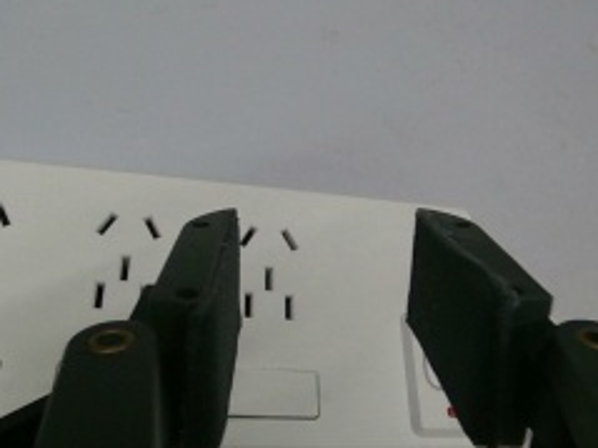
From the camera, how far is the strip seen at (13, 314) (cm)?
Approx. 14.9 centimeters.
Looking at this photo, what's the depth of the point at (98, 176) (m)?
Approx. 0.173 meters.
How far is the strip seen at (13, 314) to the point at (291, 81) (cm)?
Approx. 14.9 centimeters.
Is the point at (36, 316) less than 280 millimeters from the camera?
Yep.
